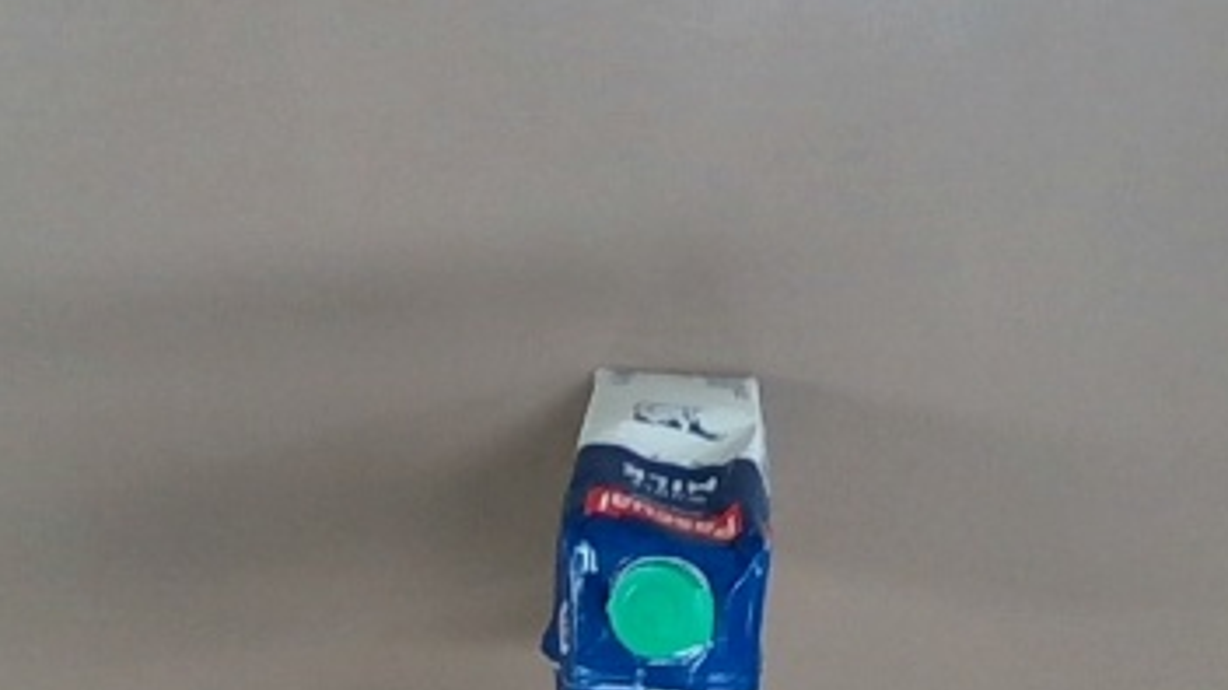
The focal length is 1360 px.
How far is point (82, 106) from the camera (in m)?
0.62
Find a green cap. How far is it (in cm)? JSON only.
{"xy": [662, 600], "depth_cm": 45.9}
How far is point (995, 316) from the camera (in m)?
0.60
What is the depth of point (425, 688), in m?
0.66
